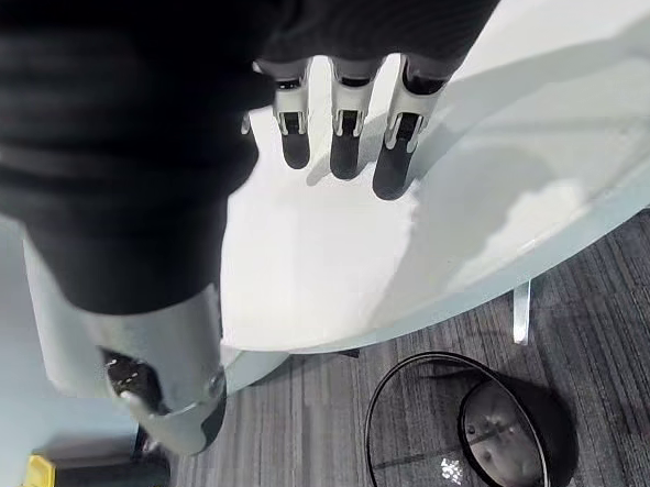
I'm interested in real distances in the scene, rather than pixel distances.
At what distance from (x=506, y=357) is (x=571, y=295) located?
17.8cm

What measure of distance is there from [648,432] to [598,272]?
28.4 centimetres

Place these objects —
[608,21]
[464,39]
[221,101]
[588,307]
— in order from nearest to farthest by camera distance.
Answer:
[221,101] → [464,39] → [608,21] → [588,307]

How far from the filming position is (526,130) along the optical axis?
0.108 metres

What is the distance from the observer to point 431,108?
0.380ft

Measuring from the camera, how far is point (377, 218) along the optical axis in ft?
0.464

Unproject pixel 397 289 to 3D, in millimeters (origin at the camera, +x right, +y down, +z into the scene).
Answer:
(26, 17, 121)

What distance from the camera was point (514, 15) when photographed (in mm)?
131

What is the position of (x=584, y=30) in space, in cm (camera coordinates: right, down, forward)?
(8.3, -6.9, 11.0)

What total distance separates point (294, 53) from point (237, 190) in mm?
33

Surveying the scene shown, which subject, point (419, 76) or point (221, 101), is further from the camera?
point (419, 76)

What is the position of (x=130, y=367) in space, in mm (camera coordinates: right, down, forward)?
(-40, 26, 66)

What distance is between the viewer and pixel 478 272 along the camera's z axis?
4.09 inches

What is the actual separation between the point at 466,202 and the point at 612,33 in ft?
0.213

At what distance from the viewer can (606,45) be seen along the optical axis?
10.2 centimetres

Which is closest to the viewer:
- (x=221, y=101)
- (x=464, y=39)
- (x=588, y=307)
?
(x=221, y=101)

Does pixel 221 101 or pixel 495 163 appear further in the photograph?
pixel 495 163

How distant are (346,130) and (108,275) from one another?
11.2 centimetres

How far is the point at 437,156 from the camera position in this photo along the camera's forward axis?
130mm

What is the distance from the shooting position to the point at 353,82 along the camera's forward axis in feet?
0.393

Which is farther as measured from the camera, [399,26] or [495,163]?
[495,163]

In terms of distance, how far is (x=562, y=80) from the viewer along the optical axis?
0.107 metres

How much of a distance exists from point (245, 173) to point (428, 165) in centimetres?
8.9
